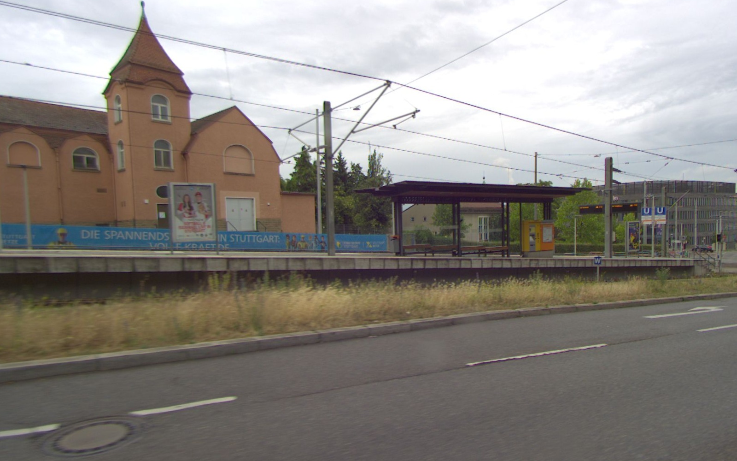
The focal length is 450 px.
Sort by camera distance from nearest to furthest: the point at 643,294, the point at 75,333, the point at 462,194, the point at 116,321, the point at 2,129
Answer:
the point at 75,333 < the point at 116,321 < the point at 643,294 < the point at 462,194 < the point at 2,129

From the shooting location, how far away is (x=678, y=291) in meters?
14.4

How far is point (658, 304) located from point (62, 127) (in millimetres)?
43885

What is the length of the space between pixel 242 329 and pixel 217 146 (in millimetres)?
37515

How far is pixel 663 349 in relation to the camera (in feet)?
21.7

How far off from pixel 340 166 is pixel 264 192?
28.1 metres

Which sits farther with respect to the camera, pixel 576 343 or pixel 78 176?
pixel 78 176

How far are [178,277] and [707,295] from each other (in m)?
17.0

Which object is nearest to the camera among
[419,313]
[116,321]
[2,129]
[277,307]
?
[116,321]

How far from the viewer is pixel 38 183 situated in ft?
120

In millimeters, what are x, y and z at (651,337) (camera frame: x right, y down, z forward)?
(4892, 1769, 7507)

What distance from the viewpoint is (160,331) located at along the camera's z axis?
6871 millimetres

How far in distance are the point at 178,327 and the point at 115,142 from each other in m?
38.2

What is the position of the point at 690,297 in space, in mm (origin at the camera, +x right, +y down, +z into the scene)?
(10419, 2063, 14019)

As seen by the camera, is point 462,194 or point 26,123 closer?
point 462,194

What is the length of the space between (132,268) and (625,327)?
38.9ft

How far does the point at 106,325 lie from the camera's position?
6635 millimetres

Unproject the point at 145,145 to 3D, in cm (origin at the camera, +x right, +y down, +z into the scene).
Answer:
(-1802, -653, 3825)

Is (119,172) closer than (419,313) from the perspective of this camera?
No

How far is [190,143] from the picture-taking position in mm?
40227

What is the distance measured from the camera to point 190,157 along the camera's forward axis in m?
40.2

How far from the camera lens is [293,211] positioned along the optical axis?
48.1 meters

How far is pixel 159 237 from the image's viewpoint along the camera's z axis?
106ft
